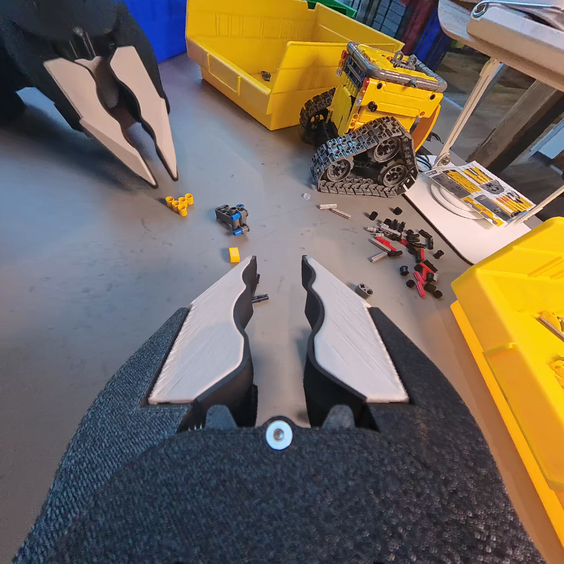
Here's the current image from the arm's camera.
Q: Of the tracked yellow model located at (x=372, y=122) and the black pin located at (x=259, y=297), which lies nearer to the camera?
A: the black pin
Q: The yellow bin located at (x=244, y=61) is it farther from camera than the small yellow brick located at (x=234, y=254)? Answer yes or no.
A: yes
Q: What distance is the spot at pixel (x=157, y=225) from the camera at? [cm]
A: 21.9 centimetres
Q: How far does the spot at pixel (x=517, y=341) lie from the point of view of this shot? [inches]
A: 6.2 inches
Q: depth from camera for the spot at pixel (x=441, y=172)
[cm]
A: 36.4 centimetres
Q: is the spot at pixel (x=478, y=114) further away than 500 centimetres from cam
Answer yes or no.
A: no
